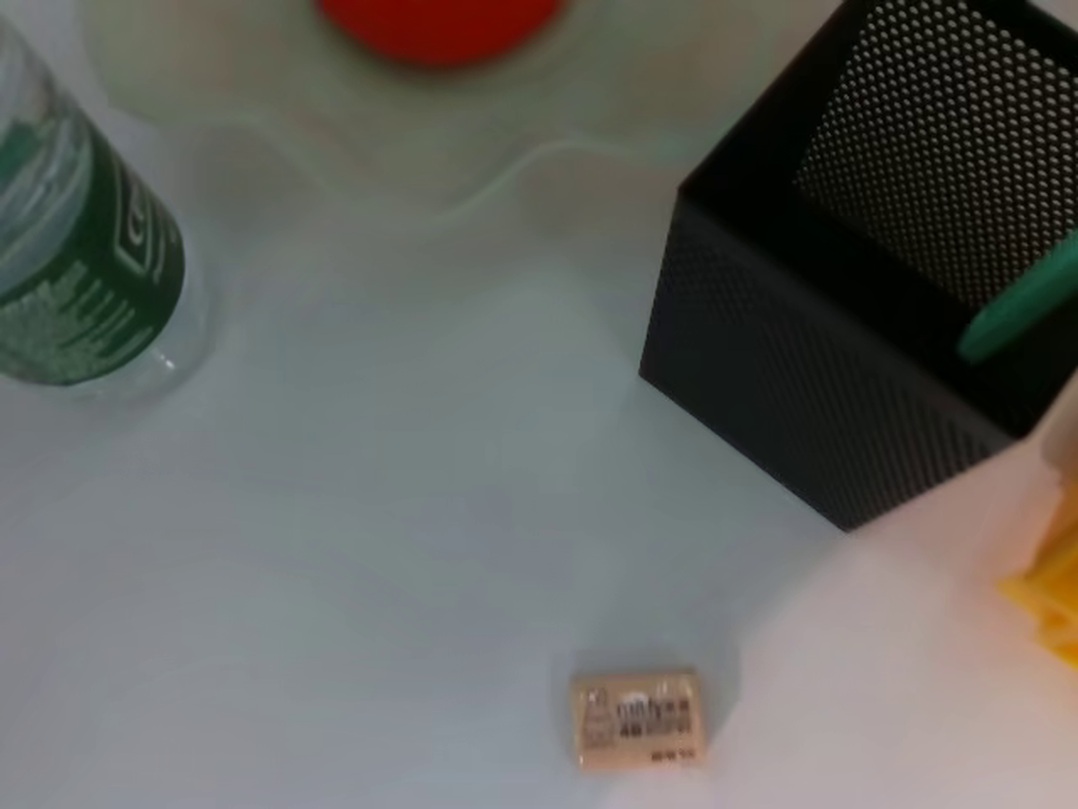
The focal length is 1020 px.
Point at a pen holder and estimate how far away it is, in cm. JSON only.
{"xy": [896, 181], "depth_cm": 25.2}
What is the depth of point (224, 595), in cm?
27.1
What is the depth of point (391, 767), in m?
0.259
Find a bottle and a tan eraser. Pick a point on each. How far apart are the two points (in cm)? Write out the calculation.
Bottle: pixel (103, 294), depth ≈ 23.0 cm
Tan eraser: pixel (634, 720), depth ≈ 25.0 cm
Difference in the image plane ≈ 15.8 cm
Depth difference = 25.0 - 23.0 = 2.0 cm
Distance = sqrt(difference in the image plane^2 + depth difference^2) = sqrt(15.8^2 + 2.0^2) = 15.9 cm
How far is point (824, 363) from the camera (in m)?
0.194
